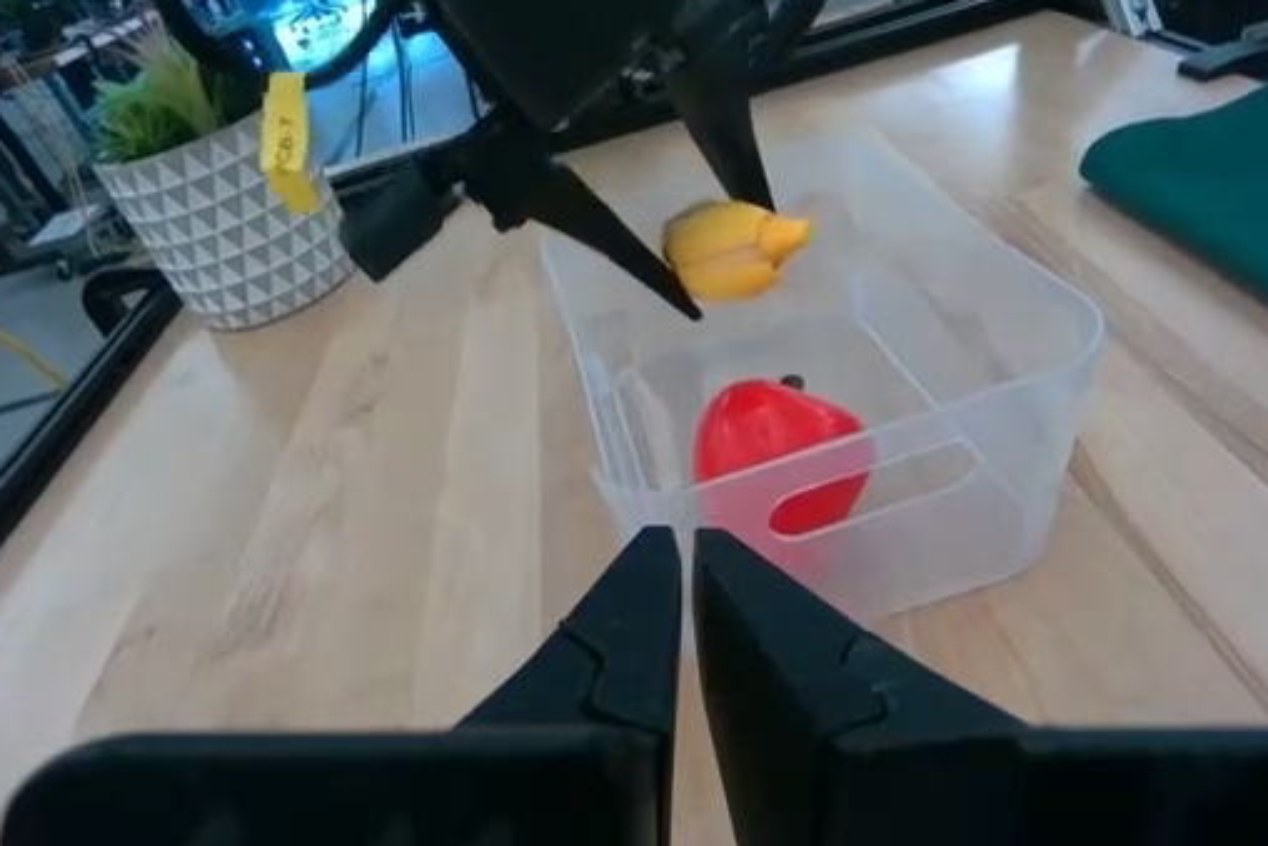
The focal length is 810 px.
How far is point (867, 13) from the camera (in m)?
0.667
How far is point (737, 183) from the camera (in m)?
0.263
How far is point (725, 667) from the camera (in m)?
0.087
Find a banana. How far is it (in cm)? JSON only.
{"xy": [735, 243], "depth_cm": 24.9}
